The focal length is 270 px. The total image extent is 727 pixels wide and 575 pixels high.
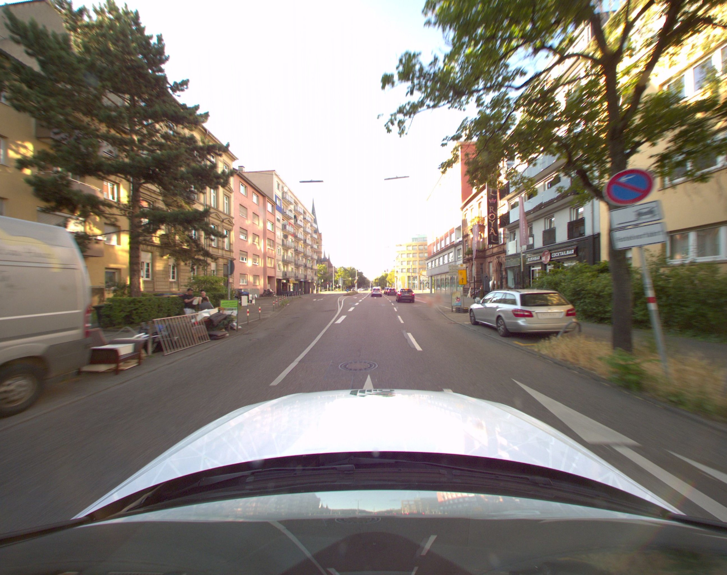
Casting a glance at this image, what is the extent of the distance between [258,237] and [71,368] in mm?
37826

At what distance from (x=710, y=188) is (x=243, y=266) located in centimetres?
3756

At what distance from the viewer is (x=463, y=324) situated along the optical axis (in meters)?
11.8

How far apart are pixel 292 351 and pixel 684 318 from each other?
35.8 ft

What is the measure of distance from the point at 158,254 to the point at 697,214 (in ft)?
98.3

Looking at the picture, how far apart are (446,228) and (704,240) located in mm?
41435

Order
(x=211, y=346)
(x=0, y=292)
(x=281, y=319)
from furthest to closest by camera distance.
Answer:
1. (x=281, y=319)
2. (x=211, y=346)
3. (x=0, y=292)

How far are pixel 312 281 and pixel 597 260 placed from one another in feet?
207

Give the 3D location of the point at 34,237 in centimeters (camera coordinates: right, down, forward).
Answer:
(-485, -70, 395)

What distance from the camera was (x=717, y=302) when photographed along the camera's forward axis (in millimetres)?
6867

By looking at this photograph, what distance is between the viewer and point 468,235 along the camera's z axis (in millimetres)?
38010

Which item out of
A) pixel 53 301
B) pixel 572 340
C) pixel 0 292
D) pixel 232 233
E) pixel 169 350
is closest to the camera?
pixel 0 292

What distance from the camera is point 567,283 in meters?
11.9

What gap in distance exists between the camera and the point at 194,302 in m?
11.0

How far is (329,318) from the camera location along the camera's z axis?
14057mm

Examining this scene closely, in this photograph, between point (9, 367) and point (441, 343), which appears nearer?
point (9, 367)

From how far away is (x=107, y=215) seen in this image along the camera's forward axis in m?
11.6

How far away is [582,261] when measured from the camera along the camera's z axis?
17.2 meters

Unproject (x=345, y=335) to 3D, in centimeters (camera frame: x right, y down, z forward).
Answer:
(-75, 161, 900)

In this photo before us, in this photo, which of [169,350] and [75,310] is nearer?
[75,310]

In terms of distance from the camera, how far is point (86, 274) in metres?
4.63

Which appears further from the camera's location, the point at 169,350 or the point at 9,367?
the point at 169,350

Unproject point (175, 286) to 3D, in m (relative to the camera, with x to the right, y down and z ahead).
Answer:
(-16.22, 0.07, 22.86)
